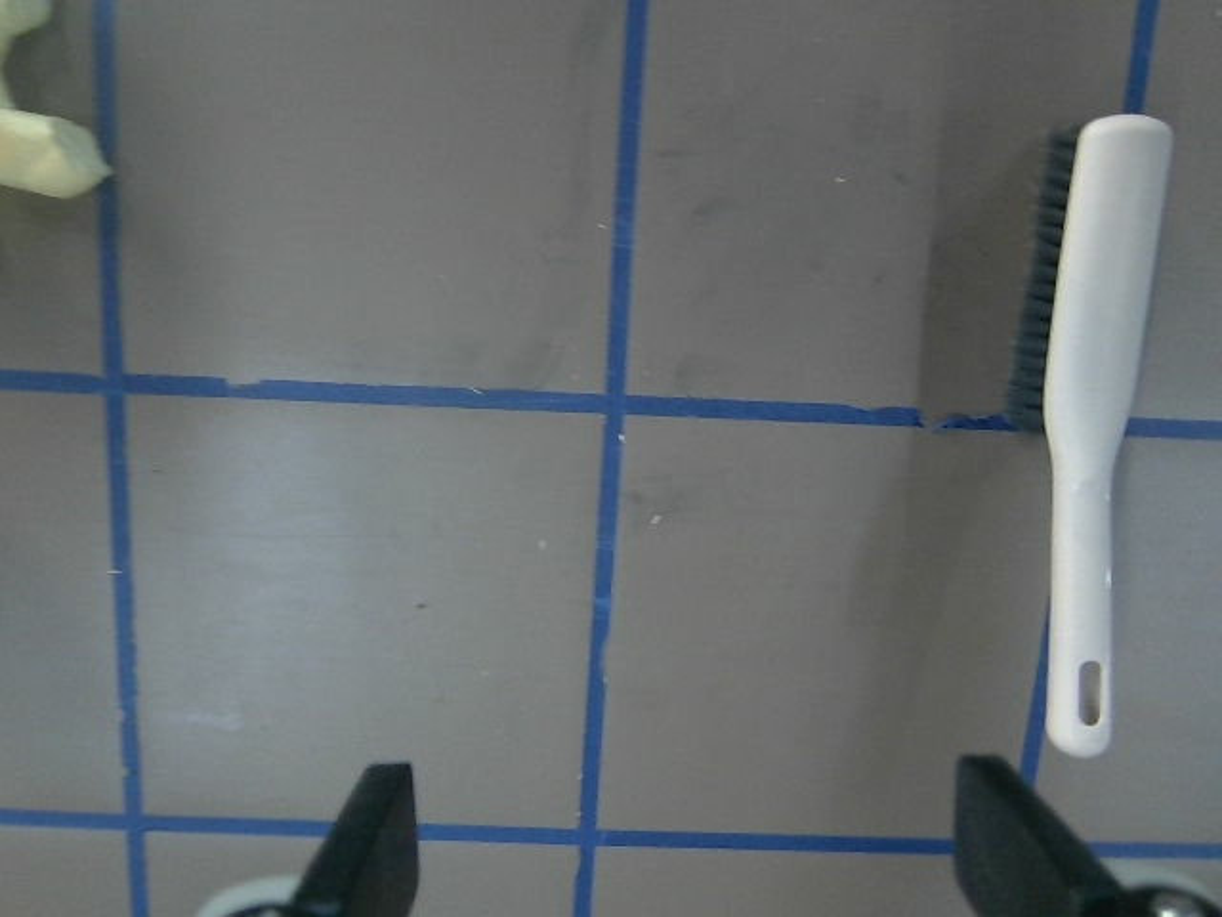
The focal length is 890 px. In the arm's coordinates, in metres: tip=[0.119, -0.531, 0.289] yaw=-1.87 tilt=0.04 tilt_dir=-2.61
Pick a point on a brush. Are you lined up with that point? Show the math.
Brush: pixel (1104, 182)
Going straight down, the gripper lands at: (626, 502)
Error right in the picture ~ 0.203 m
Error up in the picture ~ 0.142 m
Picture right, in the arm's axes = (cos(yaw), sin(yaw)) = (cos(-1.87), sin(-1.87)) = (-0.295, -0.956)
Picture up, in the arm's axes = (-sin(yaw), cos(yaw)) = (0.956, -0.295)
Move = error right * picture right + error up * picture up = 0.203 * (-0.295, -0.956) + 0.142 * (0.956, -0.295) = (0.076, -0.236) m
Target = tip + move = (0.119, -0.531) + (0.076, -0.236) = (0.195, -0.767) m
Distance to move = sqrt(0.076**2 + (-0.236)**2) = 0.248 m
Lined up (within 0.02 m)? 0.248 >= 0.02, so no
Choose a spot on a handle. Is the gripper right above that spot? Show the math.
Handle: pixel (1079, 629)
Going straight down, the gripper lands at: (626, 502)
Error right in the picture ~ 0.193 m
Error up in the picture ~ -0.048 m
Picture right, in the arm's axes = (cos(yaw), sin(yaw)) = (cos(-1.87), sin(-1.87)) = (-0.295, -0.956)
Picture up, in the arm's axes = (-sin(yaw), cos(yaw)) = (0.956, -0.295)
Move = error right * picture right + error up * picture up = 0.193 * (-0.295, -0.956) + (-0.048) * (0.956, -0.295) = (-0.103, -0.170) m
Target = tip + move = (0.119, -0.531) + (-0.103, -0.170) = (0.016, -0.701) m
Distance to move = sqrt((-0.103)**2 + (-0.170)**2) = 0.199 m
Lined up (within 0.02 m)? 0.199 >= 0.02, so no
